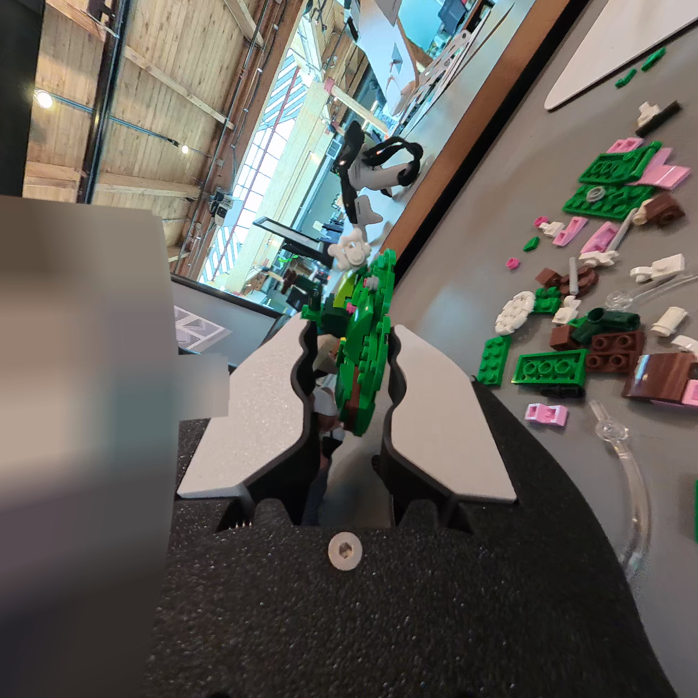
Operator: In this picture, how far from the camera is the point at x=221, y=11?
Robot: 149.2 in.
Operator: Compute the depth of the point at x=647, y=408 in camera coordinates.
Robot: 3.9 in.
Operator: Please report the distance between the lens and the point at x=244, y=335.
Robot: 19.3 in.
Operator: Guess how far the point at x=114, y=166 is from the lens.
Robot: 137.5 in.
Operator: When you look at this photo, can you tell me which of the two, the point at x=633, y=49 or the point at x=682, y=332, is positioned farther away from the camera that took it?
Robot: The point at x=633, y=49.
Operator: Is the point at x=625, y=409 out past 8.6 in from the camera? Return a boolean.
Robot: False
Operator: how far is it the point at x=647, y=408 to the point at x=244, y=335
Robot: 18.9 in.
